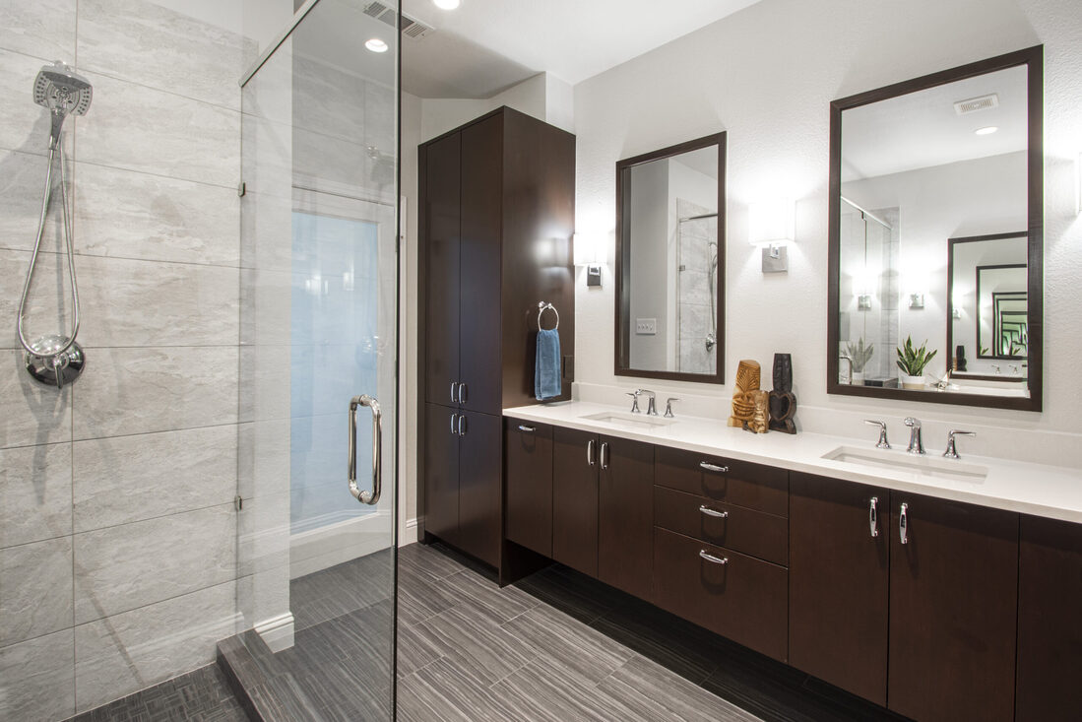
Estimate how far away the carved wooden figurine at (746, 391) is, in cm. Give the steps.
Edge pixels: (757, 362), (747, 430)
Real size ≈ 31.1 cm
Apparent size = sqrt((757 - 747)^2 + (430 - 362)^2) = 69 px
Focal length ≈ 510 px
Depth = focal length * real size / apparent size = 510 * 31.1 / 69 = 229.9 cm
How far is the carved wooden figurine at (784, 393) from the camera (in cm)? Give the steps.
Edge pixels: (782, 353), (782, 432)
Real size ≈ 34.4 cm
Apparent size = 432 - 353 = 79 px
Depth = focal length * real size / apparent size = 510 * 34.4 / 79 = 222.1 cm
